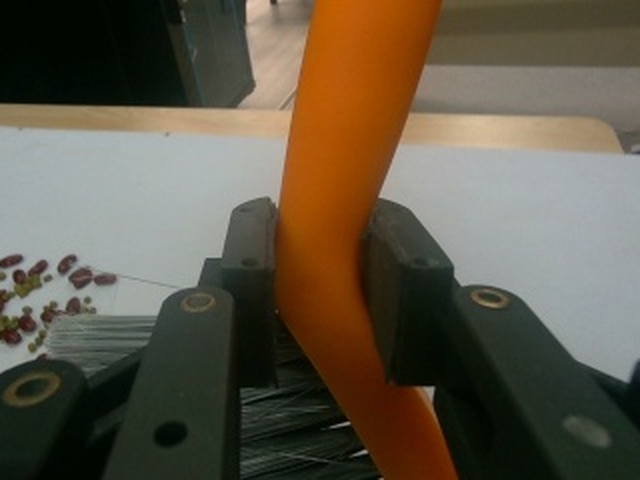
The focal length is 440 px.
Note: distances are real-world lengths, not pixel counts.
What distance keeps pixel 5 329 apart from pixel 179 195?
0.153m

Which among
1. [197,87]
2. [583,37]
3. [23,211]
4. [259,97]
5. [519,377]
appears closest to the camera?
[519,377]

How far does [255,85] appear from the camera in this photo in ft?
7.384

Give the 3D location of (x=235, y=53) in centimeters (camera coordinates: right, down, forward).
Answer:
(-39.5, -86.4, 197.7)

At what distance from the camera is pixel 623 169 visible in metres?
0.323

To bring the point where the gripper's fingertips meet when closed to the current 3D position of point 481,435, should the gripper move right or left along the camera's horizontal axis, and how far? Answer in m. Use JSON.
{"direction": "right", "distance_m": 0.025}

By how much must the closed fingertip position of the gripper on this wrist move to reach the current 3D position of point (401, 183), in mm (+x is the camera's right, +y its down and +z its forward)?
(60, -49, 221)

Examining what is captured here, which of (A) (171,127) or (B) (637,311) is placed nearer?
(B) (637,311)

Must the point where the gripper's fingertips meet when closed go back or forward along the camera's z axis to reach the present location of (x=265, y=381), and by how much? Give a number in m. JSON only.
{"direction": "back", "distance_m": 0.031}

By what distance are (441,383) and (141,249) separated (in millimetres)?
260

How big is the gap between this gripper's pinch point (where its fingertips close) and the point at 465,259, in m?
0.177

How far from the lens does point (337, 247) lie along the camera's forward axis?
9.0 centimetres

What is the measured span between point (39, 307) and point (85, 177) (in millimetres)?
161

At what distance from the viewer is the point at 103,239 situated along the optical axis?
307mm

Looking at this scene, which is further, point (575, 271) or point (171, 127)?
point (171, 127)

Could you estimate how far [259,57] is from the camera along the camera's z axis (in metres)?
2.721

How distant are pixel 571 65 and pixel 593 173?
1.211 meters

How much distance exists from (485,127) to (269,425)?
0.345 m

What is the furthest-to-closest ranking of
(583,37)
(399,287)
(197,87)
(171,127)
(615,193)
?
(197,87) → (583,37) → (171,127) → (615,193) → (399,287)

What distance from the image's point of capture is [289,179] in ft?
0.290

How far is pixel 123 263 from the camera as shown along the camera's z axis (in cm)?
28.5

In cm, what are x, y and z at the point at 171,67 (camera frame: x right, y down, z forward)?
(-52.4, -60.8, 148.5)

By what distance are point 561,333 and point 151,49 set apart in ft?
5.042

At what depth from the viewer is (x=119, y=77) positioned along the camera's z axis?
1.383m

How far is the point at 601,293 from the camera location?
241 mm

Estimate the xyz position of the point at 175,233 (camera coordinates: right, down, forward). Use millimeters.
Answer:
(-105, -5, 306)

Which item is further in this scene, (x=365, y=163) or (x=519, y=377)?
(x=365, y=163)
